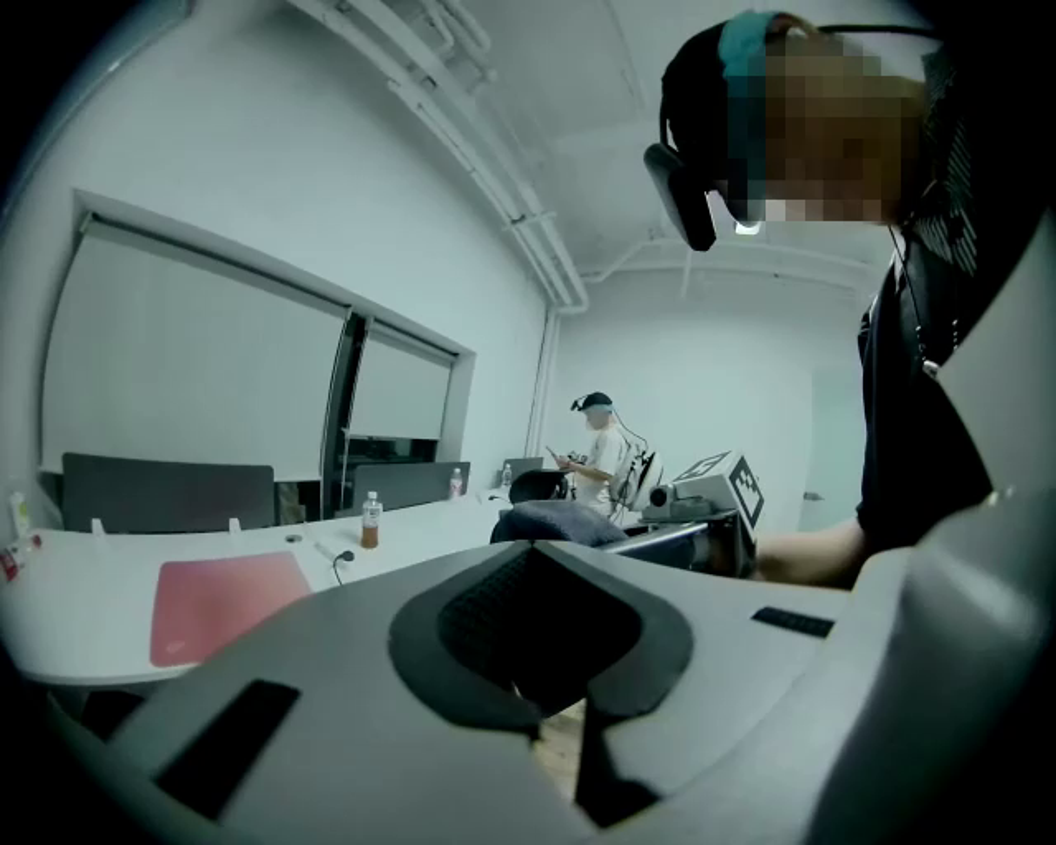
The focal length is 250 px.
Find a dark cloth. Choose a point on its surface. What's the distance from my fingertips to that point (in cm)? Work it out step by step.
Where the fingertips would meet: pixel (544, 537), depth ≈ 11.0 cm
Dark cloth: pixel (533, 520), depth ≈ 16.1 cm
Forward = object depth − fingertip depth = 16.1 − 11.0 = 5.1 cm
Right of the fingertips ≈ -0.4 cm
Down from the fingertips ≈ 1.3 cm
Straight-line distance = √(forward² + right² + down²) = √(5.1² + (-0.4)² + 1.3²) = 5.3 cm
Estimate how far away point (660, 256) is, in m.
2.114
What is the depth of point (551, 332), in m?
2.586
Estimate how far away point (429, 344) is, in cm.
151.1
